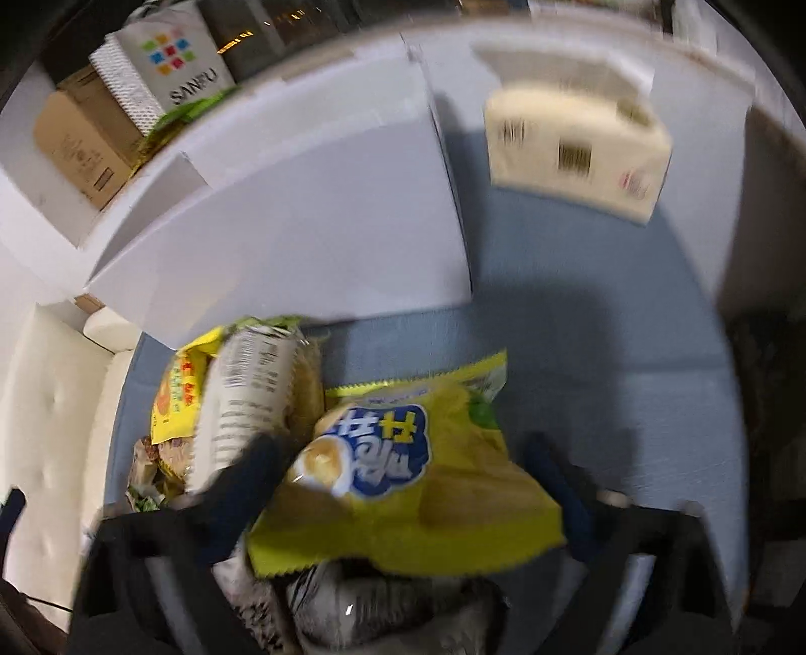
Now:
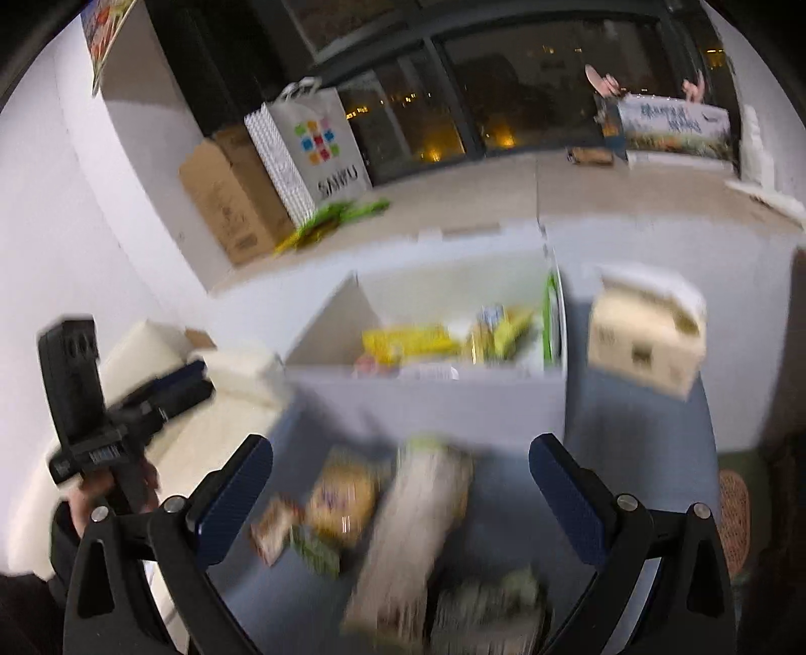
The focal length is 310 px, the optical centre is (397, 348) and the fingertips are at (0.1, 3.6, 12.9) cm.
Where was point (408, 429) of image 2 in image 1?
[248, 307]
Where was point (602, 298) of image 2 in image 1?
[499, 92]
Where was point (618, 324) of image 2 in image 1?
[529, 112]
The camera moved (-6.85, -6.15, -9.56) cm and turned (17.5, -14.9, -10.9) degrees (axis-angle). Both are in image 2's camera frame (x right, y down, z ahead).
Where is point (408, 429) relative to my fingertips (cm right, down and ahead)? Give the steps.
Same point in image 1: (248, 307)
Lens distortion: too large to triangulate
Estimated depth ≈ 30.4 cm
Right of the camera ≈ 1.1 cm
Down from the camera ≈ 8.2 cm
From the fingertips = (right, down, depth) − fingertips = (1.1, 8.2, 30.4) − (0.1, 3.6, 12.9) = (1.0, 4.6, 17.5) cm
Between the fingers? no
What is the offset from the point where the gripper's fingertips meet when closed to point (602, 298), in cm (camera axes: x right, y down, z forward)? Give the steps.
Same point in image 1: (499, 92)
Lens distortion: too large to triangulate
Estimated depth ≈ 26.8 cm
Right of the camera ≈ 21.3 cm
Down from the camera ≈ -5.2 cm
From the fingertips = (right, down, depth) − fingertips = (21.3, -5.2, 26.8) − (0.1, 3.6, 12.9) = (21.2, -8.8, 13.9) cm
Between the fingers? no
